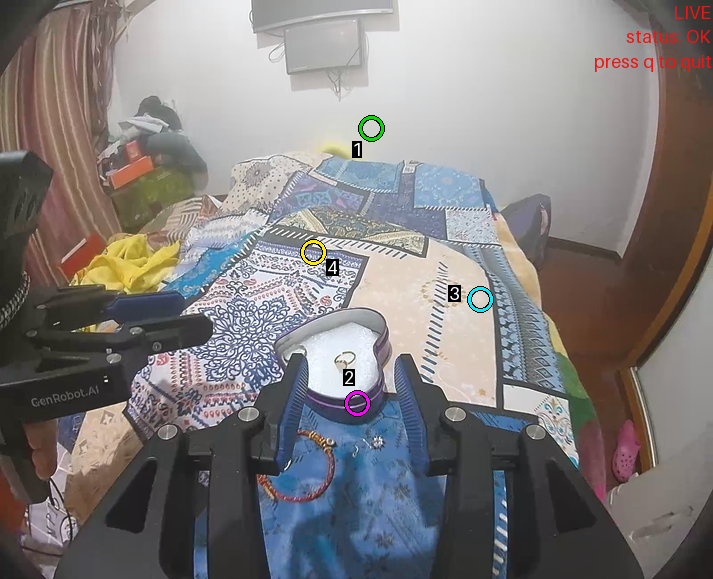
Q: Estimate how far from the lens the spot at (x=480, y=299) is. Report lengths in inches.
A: roughly 11.5 inches
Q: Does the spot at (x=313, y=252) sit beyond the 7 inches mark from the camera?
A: yep
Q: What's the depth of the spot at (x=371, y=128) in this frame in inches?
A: roughly 49.4 inches
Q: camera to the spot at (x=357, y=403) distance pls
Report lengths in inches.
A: roughly 7.3 inches
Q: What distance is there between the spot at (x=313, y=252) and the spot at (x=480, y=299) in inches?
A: roughly 9.0 inches
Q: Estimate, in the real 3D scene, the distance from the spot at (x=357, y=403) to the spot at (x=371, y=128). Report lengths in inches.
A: roughly 56.6 inches
